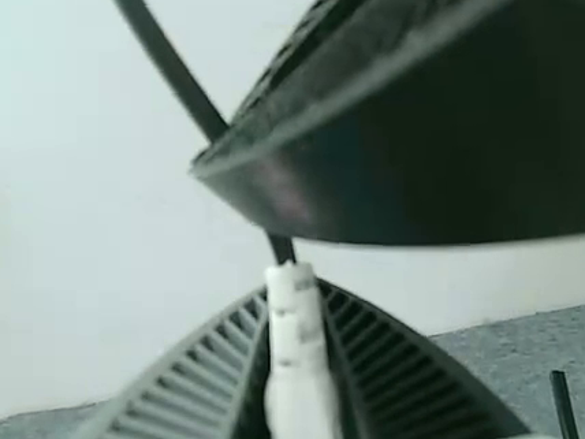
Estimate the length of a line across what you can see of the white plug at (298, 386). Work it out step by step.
Real span ≈ 1.1 cm
Opposite edges: (265, 389), (333, 383)
Apparent span = √((333 − 265)² + (389 − 383)²) = 68 px
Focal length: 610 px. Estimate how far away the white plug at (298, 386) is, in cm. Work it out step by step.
Depth = focal length × real span ÷ apparent span = 610 × 1.1 ÷ 68 = 9.9 cm
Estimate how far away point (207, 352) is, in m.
0.098
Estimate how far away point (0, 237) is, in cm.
53.7
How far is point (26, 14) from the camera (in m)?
0.489
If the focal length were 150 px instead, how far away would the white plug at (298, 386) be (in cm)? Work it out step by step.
Depth = focal length × real span ÷ apparent span = 150 × 1.1 ÷ 68 = 2.4 cm
